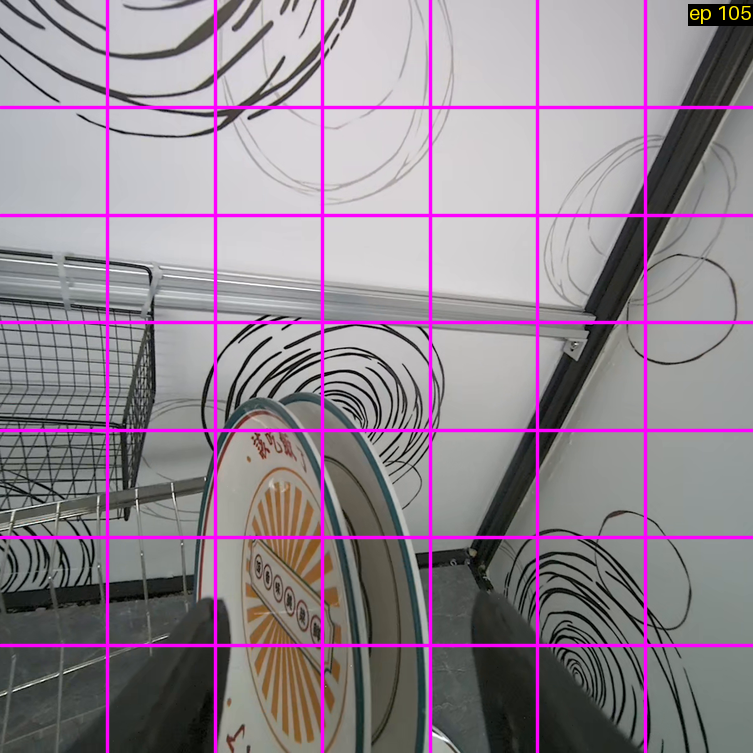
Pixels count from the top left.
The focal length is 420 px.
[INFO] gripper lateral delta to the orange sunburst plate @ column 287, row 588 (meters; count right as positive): -0.03
